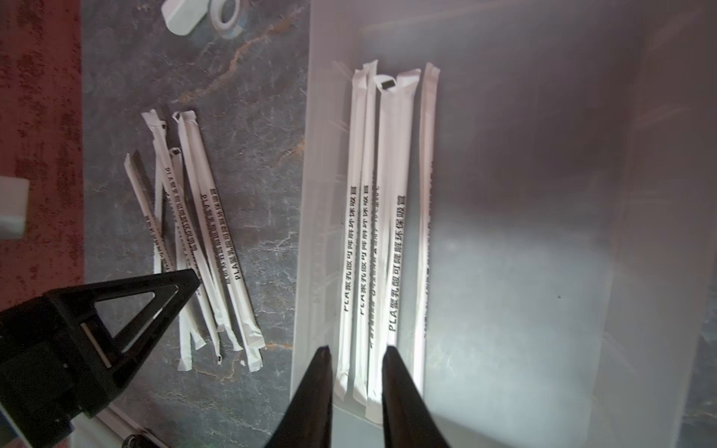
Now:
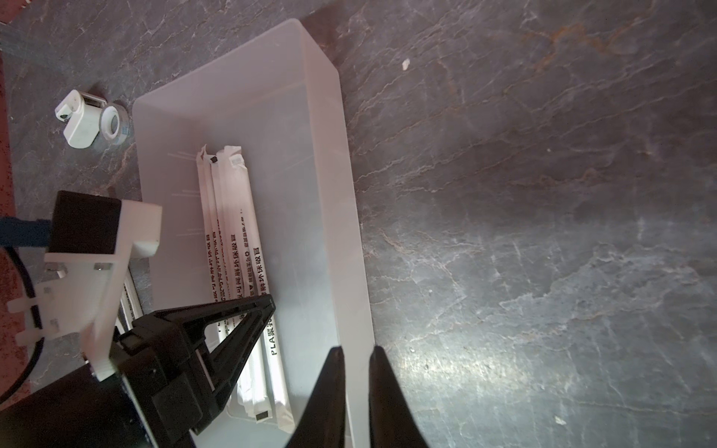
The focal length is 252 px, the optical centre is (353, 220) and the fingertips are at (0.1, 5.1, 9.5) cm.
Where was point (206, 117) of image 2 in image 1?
[376, 19]
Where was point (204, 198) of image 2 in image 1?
[356, 135]
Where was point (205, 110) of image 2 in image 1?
[382, 9]
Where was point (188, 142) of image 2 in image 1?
[350, 52]
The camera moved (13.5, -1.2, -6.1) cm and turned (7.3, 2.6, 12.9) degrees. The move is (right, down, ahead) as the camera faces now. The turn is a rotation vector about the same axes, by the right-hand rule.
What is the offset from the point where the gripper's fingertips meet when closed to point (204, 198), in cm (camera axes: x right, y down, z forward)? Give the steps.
In image 1: (356, 135)
Lens distortion: small
With the camera's turn undone = (356, 135) rotated by (-7.3, -2.6, -12.9) degrees = (330, 172)
Disparity in x = 330 - 204 = 126 px
Pixels from centre = 330 - 353 = -23 px
Depth = (focal length · move right - pixels from centre · move ahead) / disparity = (252 · 13.5 - (-23) · (-6.1)) / 126 = (3402 - 140.3) / 126 = 3261.7 / 126 = 25.9 cm
Right of the camera ≈ -15.4 cm
Down from the camera ≈ -2.1 cm
Offset = (right, down, depth) - fingertips = (-15.4, -2.1, 25.9) - (0.1, 5.1, 9.5) = (-15.5, -7.2, 16.4) cm
Between the fingers? no
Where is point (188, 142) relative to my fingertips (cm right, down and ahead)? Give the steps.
In image 1: (350, 52)
Lens distortion: small
With the camera's turn undone = (350, 52) rotated by (-7.3, -2.6, -12.9) degrees = (308, 100)
Disparity in x = 308 - 188 = 120 px
Pixels from centre = 308 - 353 = -45 px
Depth = (focal length · move right - pixels from centre · move ahead) / disparity = (252 · 13.5 - (-45) · (-6.1)) / 120 = (3402 - 274.5) / 120 = 3127.5 / 120 = 26.1 cm
Right of the camera ≈ -17.2 cm
Down from the camera ≈ -7.5 cm
Offset = (right, down, depth) - fingertips = (-17.2, -7.5, 26.1) - (0.1, 5.1, 9.5) = (-17.3, -12.6, 16.6) cm
Between the fingers? no
